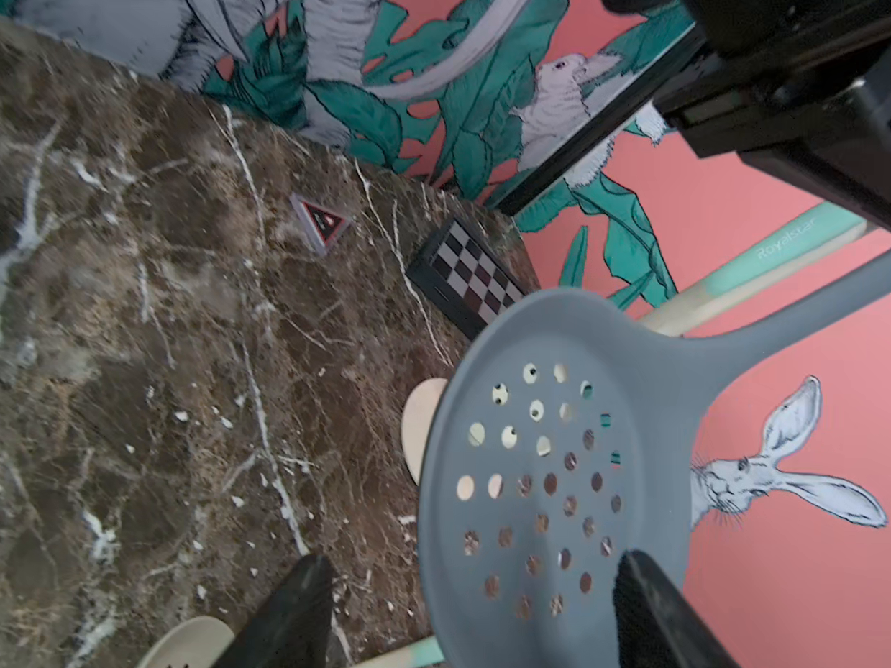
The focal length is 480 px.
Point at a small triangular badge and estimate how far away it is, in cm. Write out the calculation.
Location: (325, 223)
Opposite edges: (291, 201), (337, 238)
Apparent size = sqrt((337 - 291)^2 + (238 - 201)^2) = 59 px
Real size: about 6.0 cm
Distance = focal length * real size / apparent size = 480 * 6.0 / 59 = 48.8 cm
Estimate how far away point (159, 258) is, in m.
0.383
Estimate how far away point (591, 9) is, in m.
0.620
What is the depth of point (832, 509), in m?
0.581
